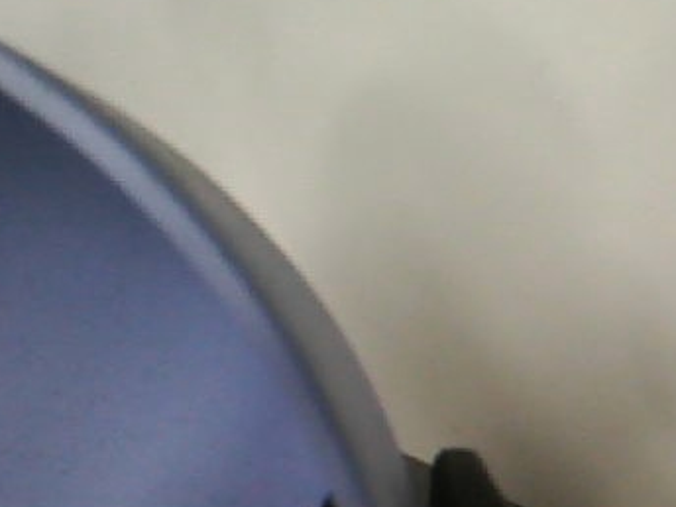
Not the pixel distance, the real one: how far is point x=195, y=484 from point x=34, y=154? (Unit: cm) 5.5 centimetres
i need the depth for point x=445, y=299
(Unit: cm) 37.5 centimetres
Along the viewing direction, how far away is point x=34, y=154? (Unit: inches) 5.3 inches
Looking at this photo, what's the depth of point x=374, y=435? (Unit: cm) 9.6 centimetres
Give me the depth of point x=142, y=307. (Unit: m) 0.146 metres
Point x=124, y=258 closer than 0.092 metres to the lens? No
